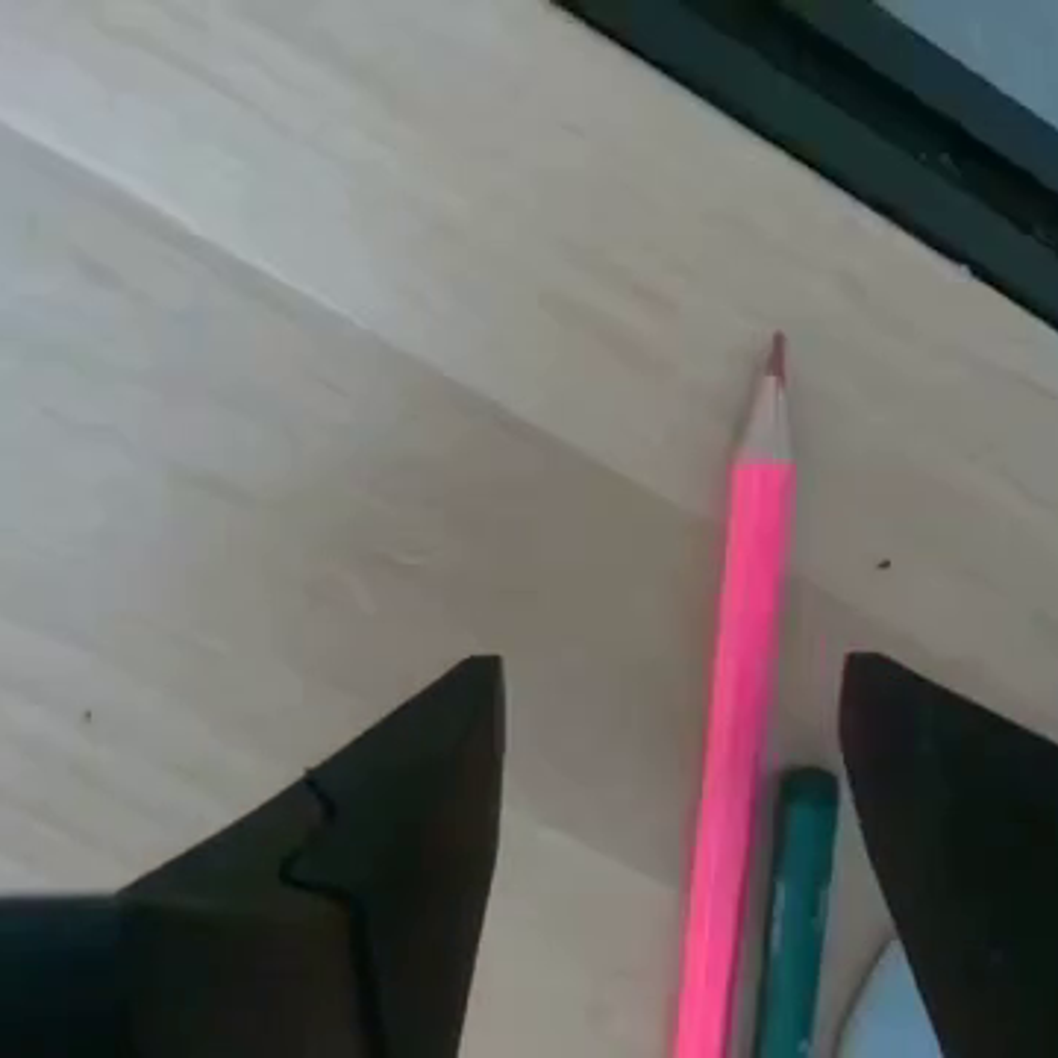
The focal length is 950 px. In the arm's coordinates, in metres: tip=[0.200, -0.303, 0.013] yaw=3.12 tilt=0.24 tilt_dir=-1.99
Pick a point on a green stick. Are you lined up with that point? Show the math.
Green stick: pixel (792, 897)
Spot straight below the gripper: (655, 662)
Error right in the image ≈ 0.020 m
Error up in the image ≈ -0.034 m
Image right, in the arm's axes = (cos(yaw), sin(yaw)) = (cos(3.12), sin(3.12)) = (-1.000, 0.022)
Image up, in the arm's axes = (-sin(yaw), cos(yaw)) = (-0.022, -1.000)
Move = error right * image right + error up * image up = 0.020 * (-1.000, 0.022) + (-0.034) * (-0.022, -1.000) = (-0.019, 0.034) m
New position = tip + move = (0.200, -0.303) + (-0.019, 0.034) = (0.181, -0.269) m
Length of the move = sqrt((-0.019)^2 + 0.034^2) = 0.039 m
Lined up (within 0.02 m)? 0.039 >= 0.02, so no
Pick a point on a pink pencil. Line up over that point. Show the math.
Pink pencil: pixel (750, 706)
Spot straight below the gripper: (655, 662)
Error right in the image ≈ 0.013 m
Error up in the image ≈ -0.006 m
Image right, in the arm's axes = (cos(yaw), sin(yaw)) = (cos(3.12), sin(3.12)) = (-1.000, 0.022)
Image up, in the arm's axes = (-sin(yaw), cos(yaw)) = (-0.022, -1.000)
Move = error right * image right + error up * image up = 0.013 * (-1.000, 0.022) + (-0.006) * (-0.022, -1.000) = (-0.013, 0.006) m
New position = tip + move = (0.200, -0.303) + (-0.013, 0.006) = (0.187, -0.297) m
Length of the move = sqrt((-0.013)^2 + 0.006^2) = 0.014 m
Lined up before the move (within 0.02 m)? 0.014 < 0.02, so yes
